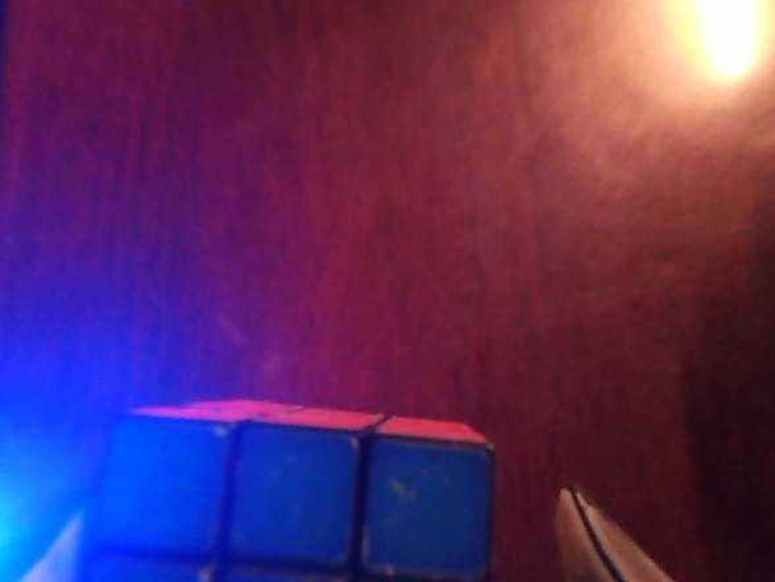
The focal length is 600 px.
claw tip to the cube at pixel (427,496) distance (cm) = 1.9
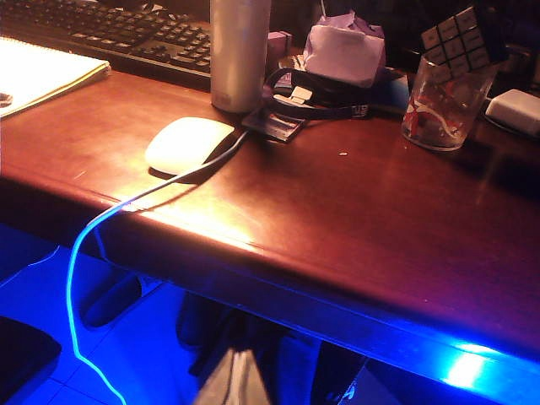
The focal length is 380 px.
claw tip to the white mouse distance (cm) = 30.2
